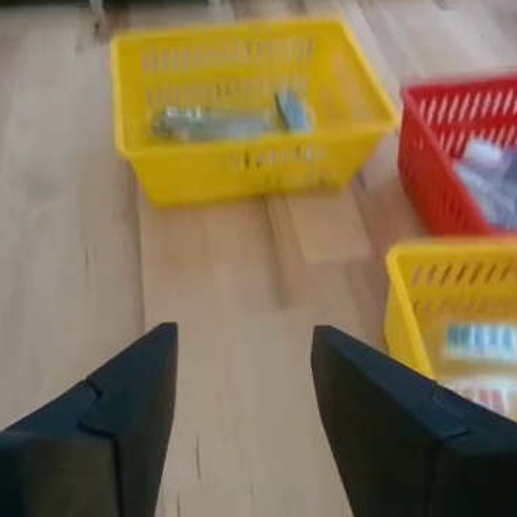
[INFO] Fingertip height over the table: 0.123 m.
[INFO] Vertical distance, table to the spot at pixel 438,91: 0.049 m.
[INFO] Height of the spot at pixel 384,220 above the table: 0.000 m.
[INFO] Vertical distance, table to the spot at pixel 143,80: 0.029 m.
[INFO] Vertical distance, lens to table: 0.224 m.
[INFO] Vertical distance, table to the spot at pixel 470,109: 0.036 m.
